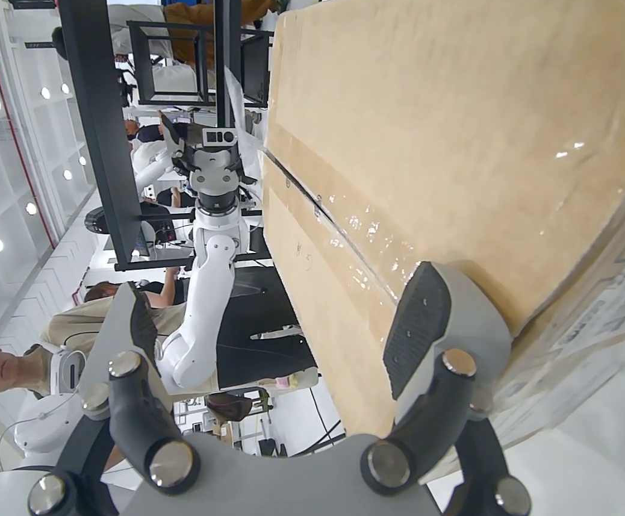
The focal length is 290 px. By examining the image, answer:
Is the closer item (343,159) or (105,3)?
(343,159)

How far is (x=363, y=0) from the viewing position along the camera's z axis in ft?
0.44

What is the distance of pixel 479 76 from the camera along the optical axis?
0.09m

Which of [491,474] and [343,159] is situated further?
[343,159]

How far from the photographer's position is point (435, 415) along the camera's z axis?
0.218 feet

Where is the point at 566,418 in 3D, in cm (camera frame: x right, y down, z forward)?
(19.4, 12.3, 22.0)

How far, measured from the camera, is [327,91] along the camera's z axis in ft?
0.58

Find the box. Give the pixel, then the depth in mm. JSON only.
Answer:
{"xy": [460, 115], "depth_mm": 97}

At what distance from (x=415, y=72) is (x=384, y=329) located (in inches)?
4.63

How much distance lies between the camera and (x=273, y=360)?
91.8cm

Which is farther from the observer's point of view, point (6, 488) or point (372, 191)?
point (6, 488)

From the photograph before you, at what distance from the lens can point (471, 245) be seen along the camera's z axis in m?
0.10

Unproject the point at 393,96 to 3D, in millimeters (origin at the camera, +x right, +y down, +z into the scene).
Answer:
(35, -69, 124)

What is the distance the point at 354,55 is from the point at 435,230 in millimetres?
103

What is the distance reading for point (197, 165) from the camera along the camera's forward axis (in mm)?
427

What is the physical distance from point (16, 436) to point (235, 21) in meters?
0.89

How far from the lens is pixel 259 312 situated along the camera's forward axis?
96.1 centimetres

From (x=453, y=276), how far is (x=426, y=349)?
0.085 ft
